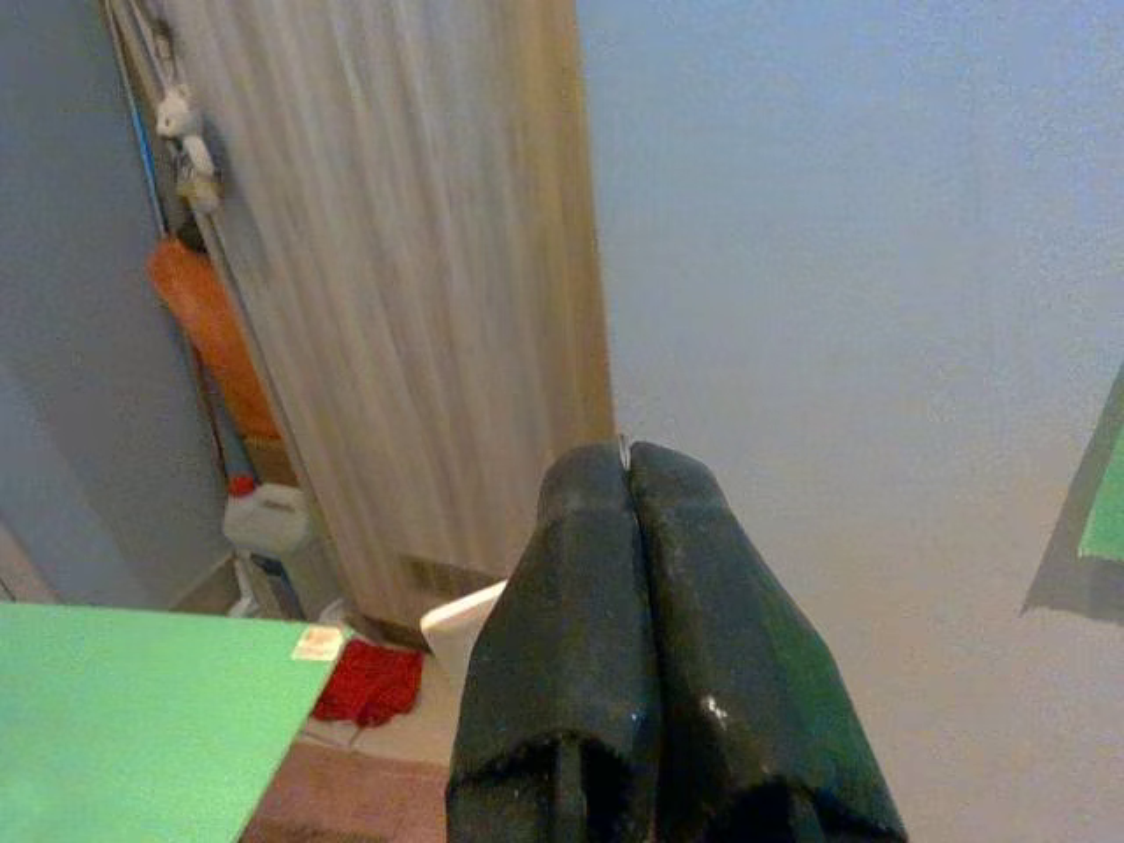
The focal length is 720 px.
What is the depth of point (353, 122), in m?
0.660
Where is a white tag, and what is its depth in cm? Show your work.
Location: (322, 641)
Opposite edges: (297, 642), (341, 642)
Apparent size = 341 - 297 = 44 px
Real size ≈ 2.7 cm
Distance from the camera = focal length × real size / apparent size = 720 × 2.7 / 44 = 44.2 cm
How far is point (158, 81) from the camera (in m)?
0.706
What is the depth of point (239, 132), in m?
0.715
